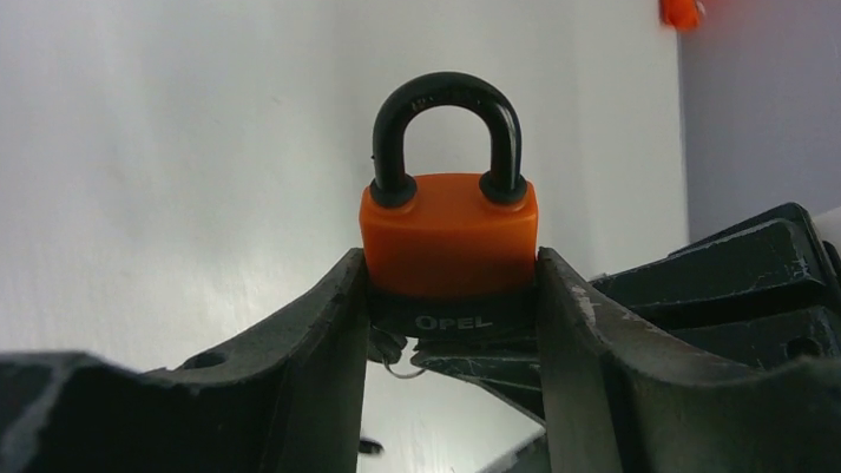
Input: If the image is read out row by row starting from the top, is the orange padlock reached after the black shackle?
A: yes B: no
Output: A
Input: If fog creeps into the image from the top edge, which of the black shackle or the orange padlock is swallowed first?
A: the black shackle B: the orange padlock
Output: A
